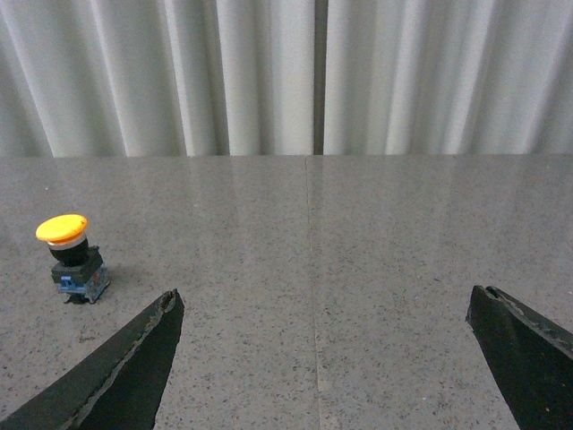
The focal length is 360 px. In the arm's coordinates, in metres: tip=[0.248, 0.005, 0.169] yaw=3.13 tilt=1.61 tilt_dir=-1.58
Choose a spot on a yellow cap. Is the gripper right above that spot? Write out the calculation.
Yellow cap: at (63, 228)
Spot straight below the gripper: below the image
Gap right in the image ~ -0.196 m
Gap up in the image ~ 0.178 m
Image right, in the arm's axes = (cos(yaw), sin(yaw)) = (cos(3.13), sin(3.13)) = (-1.000, 0.012)
Image up, in the arm's axes = (-sin(yaw), cos(yaw)) = (-0.012, -1.000)
Move = gap right * image right + gap up * image up = -0.196 * (-1.000, 0.012) + 0.178 * (-0.012, -1.000) = (0.194, -0.180) m
Target = tip + move = (0.248, 0.005) + (0.194, -0.180) = (0.442, -0.175) m
Distance to move = sqrt(0.194**2 + (-0.180)**2) = 0.265 m
Lined up (within 0.02 m)? 0.265 >= 0.02, so no
